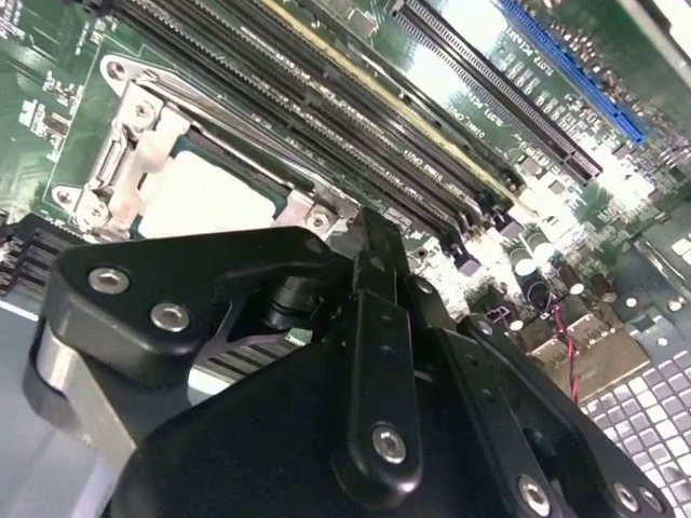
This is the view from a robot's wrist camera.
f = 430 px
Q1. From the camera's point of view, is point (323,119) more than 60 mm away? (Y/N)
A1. Y

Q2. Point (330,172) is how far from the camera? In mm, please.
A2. It's about 156 mm away.

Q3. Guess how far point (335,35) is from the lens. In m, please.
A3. Depth: 0.129 m.

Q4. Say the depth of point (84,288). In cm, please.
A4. I'd estimate 6.8 cm.

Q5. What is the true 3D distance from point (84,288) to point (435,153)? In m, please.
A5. Just about 0.118 m.

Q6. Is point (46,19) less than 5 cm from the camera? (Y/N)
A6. N

